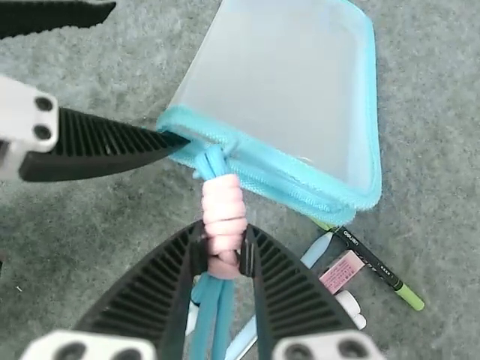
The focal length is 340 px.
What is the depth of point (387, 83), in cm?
28.6
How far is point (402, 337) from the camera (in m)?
0.269
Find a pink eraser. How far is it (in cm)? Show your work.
Location: (349, 264)
Endpoints: (333, 263), (349, 279)
Span in pixels = sqrt((349 - 333)^2 + (279 - 263)^2) = 23 px
Actual span ≈ 1.7 cm
Depth = focal length * actual span / span in pixels = 340 * 1.7 / 23 = 25.1 cm
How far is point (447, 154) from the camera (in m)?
0.280
